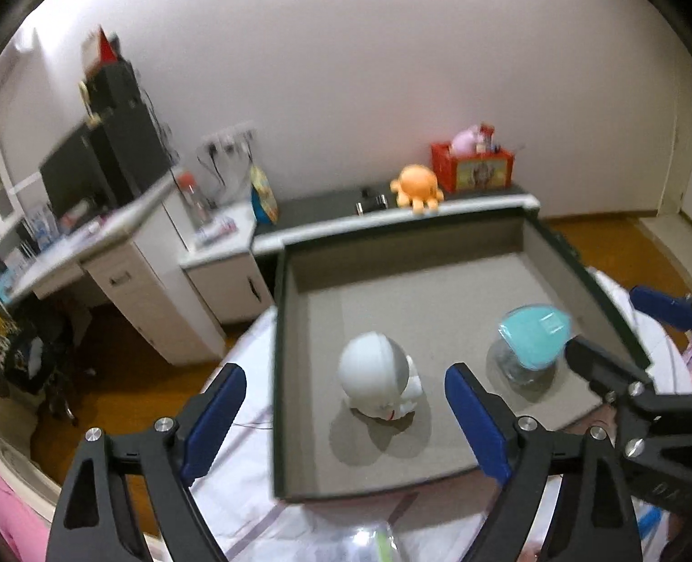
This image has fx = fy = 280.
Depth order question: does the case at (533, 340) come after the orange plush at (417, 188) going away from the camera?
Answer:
nope
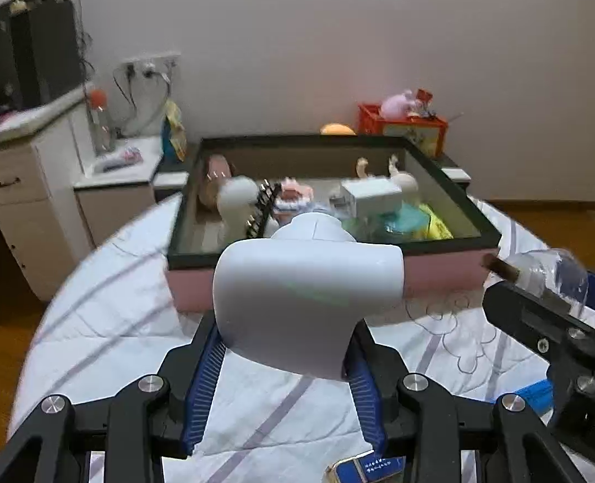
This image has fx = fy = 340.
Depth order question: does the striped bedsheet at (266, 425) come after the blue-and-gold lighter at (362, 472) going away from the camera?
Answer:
yep
